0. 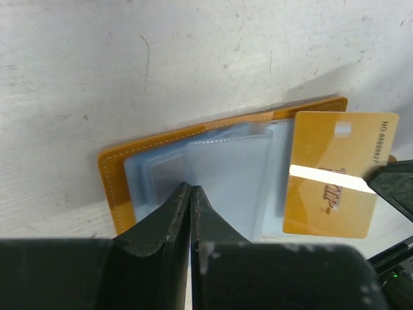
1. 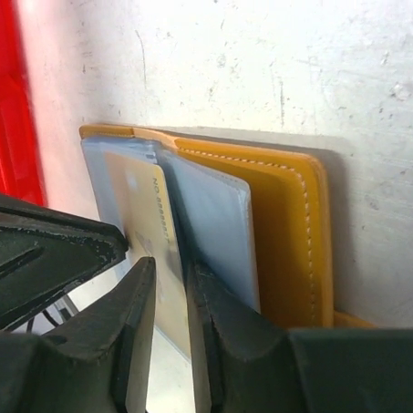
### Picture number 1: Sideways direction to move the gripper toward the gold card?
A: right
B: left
B

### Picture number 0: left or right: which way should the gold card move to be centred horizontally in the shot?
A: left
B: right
A

